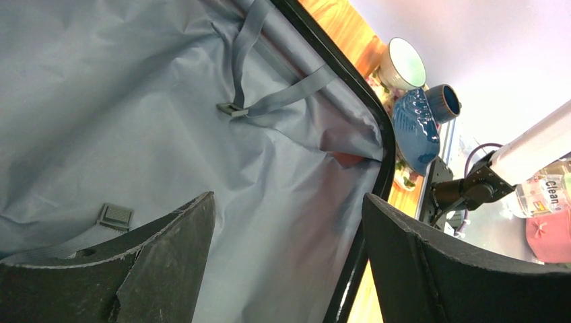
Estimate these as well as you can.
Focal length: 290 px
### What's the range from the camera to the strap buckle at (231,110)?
36.8 cm

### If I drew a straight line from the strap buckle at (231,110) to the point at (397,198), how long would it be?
36.1 cm

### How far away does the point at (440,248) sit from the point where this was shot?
8.1 cm

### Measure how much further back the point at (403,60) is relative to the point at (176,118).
26.0 cm

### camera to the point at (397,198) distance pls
55.5 cm

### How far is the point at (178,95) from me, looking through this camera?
32.3 cm

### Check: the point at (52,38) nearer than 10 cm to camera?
No

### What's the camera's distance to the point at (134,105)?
29.5 cm

